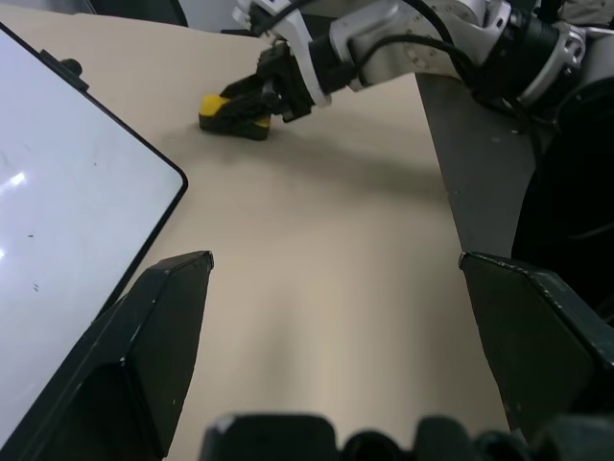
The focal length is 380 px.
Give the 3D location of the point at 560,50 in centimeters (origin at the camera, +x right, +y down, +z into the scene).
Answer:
(17.6, -12.6, 25.8)

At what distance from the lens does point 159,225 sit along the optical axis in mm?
261

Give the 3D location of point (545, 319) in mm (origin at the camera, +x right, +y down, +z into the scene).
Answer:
(43, 16, 68)

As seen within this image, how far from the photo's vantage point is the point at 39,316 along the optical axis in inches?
7.09

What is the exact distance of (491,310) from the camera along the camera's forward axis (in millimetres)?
88

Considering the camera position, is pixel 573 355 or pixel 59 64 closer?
pixel 573 355

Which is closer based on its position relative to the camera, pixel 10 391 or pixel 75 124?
pixel 10 391

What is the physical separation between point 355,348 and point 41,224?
0.18 m

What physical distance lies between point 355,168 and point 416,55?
10.2 centimetres

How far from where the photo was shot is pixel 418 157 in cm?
35.8

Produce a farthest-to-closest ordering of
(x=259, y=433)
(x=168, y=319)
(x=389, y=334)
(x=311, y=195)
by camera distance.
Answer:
(x=311, y=195) → (x=389, y=334) → (x=168, y=319) → (x=259, y=433)

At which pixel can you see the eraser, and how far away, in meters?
(211, 106), 0.366 meters

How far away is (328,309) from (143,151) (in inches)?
7.28

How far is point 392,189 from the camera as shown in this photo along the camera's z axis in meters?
0.32

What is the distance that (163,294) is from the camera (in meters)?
0.07

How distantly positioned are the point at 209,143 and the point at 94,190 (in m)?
0.14

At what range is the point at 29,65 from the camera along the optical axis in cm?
24.4

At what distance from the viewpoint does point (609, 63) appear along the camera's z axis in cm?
25.2
